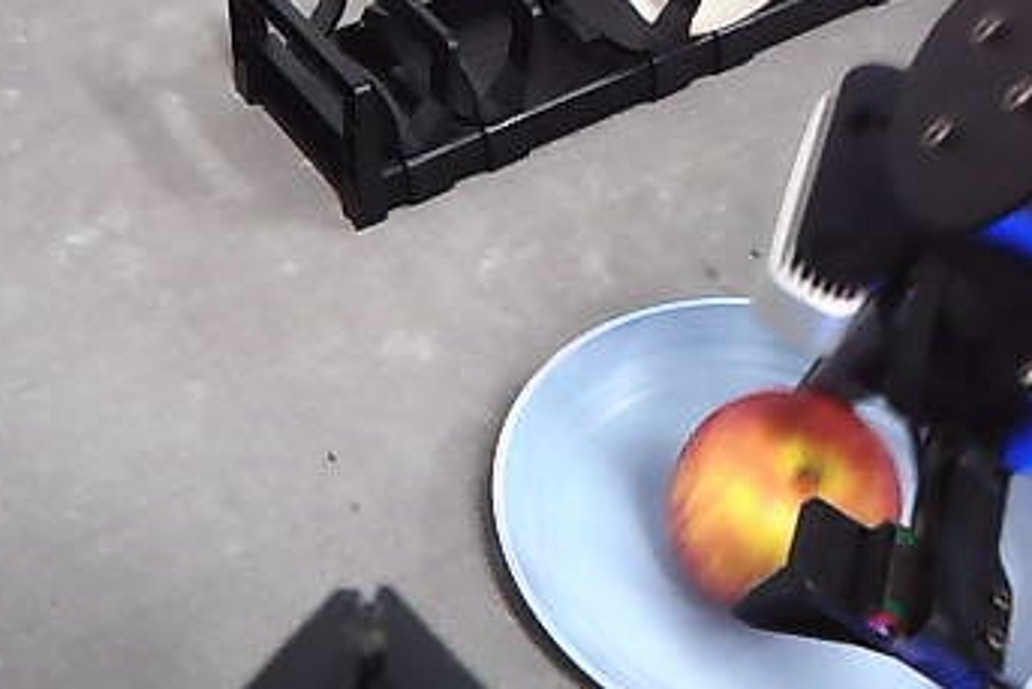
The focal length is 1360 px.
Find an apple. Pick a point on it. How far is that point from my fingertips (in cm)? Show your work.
Where the fingertips would meet: pixel (373, 685), depth ≈ 12.3 cm
Apple: pixel (771, 452), depth ≈ 45.4 cm
Ahead = object depth - fingertip depth = 45.4 - 12.3 = 33.1 cm
Right of the fingertips ≈ 13.5 cm
Down from the fingertips ≈ 0.2 cm
Distance = sqrt(ahead^2 + right^2 + down^2) = sqrt(33.1^2 + 13.5^2 + 0.2^2) = 35.7 cm
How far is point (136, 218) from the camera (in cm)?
61.9
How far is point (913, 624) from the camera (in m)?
0.374
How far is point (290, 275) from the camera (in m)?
0.594
